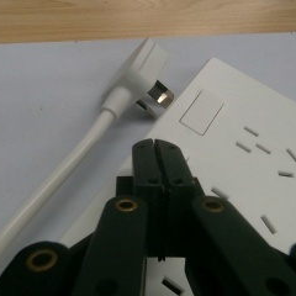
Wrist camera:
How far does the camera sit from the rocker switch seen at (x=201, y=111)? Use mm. about 140 millimetres
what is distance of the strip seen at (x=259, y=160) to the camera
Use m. about 0.13 metres
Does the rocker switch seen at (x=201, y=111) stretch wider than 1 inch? no
